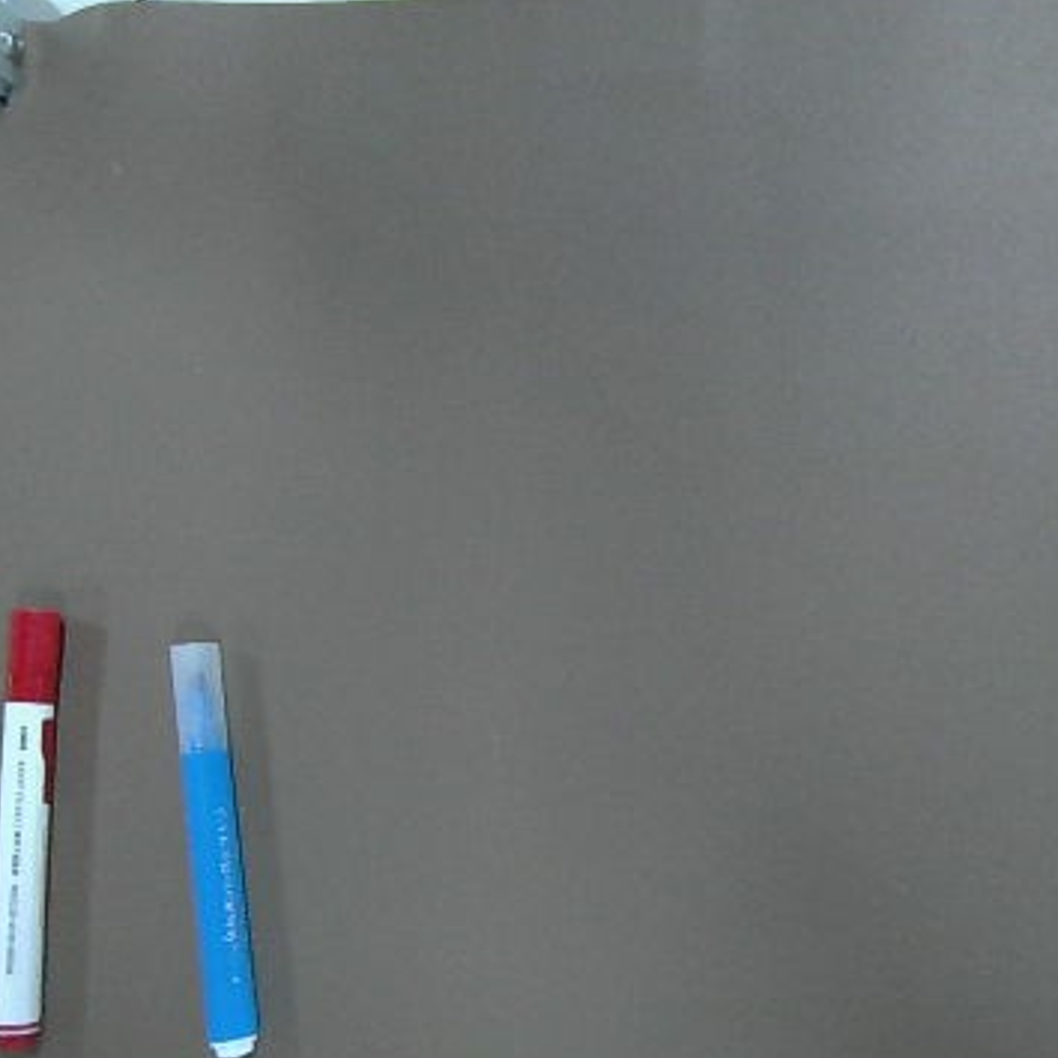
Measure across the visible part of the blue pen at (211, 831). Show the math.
Physical span ~ 13.2 cm
Edge pixels: (192, 645), (235, 1055)
Span in pixels = sqrt((235 - 192)**2 + (1055 - 645)**2) = 412 px
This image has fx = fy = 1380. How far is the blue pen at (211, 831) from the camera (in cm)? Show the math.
Distance from the camera = focal length * physical span / span in pixels = 1380 * 13.2 / 412 = 44.2 cm
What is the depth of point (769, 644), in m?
0.431
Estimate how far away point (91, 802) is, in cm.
46.0
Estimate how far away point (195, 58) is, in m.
0.458
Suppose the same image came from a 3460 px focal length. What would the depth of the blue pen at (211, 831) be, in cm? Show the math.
Distance from the camera = focal length * physical span / span in pixels = 3460 * 13.2 / 412 = 110.9 cm
